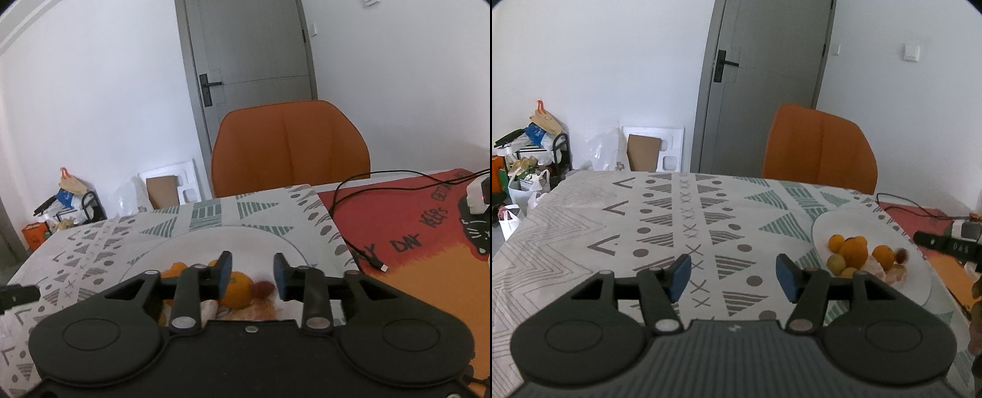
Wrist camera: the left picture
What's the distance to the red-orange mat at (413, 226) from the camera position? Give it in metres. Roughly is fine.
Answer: 0.29 metres
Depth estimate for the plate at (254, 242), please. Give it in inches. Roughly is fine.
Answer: 11 inches
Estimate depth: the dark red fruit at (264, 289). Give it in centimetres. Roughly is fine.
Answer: 22 centimetres
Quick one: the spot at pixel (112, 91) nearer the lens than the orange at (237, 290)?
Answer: No
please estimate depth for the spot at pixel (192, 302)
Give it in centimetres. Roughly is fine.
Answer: 7 centimetres
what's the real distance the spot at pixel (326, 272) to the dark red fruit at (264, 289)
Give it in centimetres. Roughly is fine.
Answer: 7 centimetres
